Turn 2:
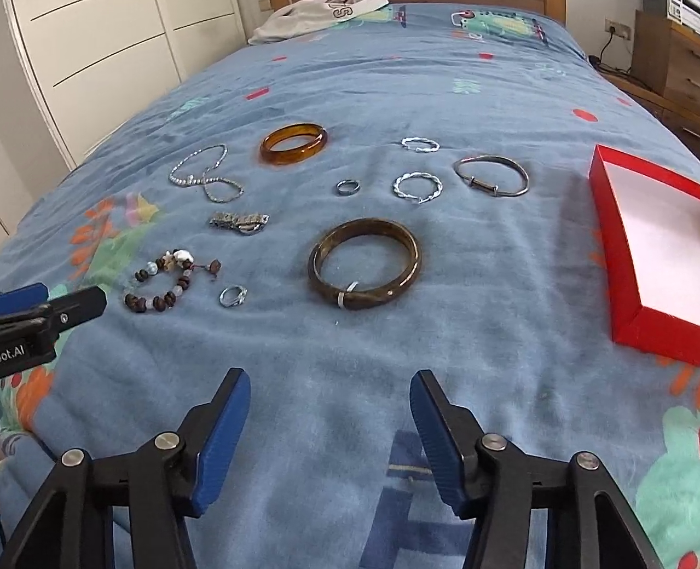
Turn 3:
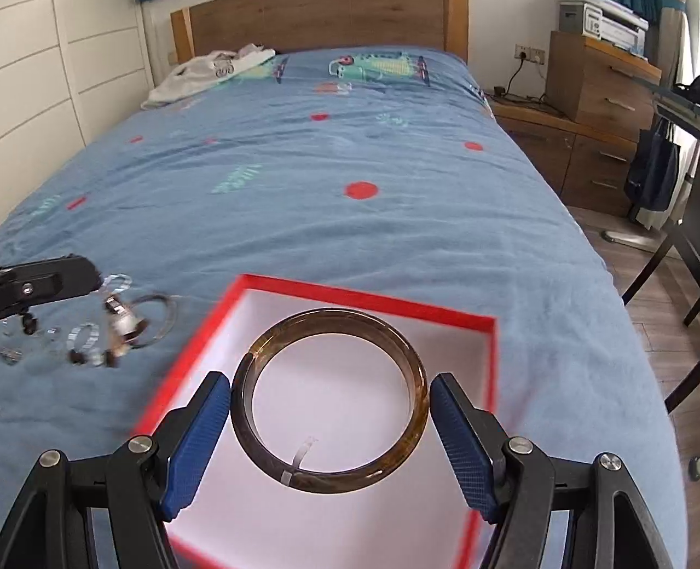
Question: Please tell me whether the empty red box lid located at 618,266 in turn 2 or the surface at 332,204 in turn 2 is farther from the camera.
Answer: the surface at 332,204 in turn 2

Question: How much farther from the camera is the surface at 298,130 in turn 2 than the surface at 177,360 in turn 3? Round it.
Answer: 12 centimetres

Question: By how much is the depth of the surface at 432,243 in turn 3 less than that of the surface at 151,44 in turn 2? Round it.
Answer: 65 centimetres

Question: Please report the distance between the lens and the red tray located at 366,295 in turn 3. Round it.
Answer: 25 centimetres

